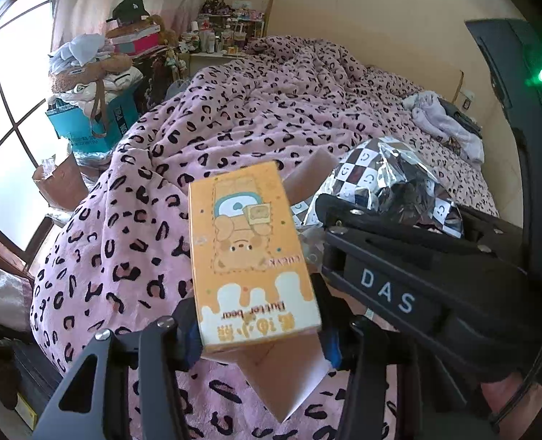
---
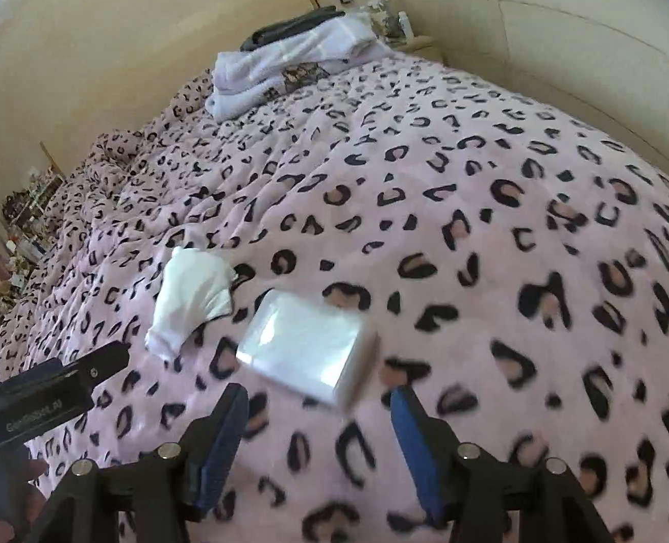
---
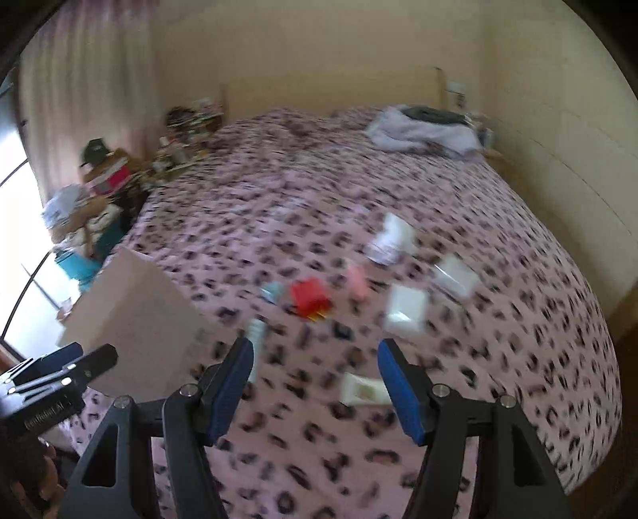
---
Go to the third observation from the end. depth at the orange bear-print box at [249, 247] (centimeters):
8.5
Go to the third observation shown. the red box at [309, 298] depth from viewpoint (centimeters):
39.3
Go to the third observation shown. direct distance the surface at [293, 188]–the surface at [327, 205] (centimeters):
16.3
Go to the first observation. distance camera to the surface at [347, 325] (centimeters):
7.5
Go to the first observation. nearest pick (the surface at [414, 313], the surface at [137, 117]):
surface at [414, 313]
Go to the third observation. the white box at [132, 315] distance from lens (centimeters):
24.9
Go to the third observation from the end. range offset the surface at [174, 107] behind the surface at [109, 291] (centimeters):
29.7
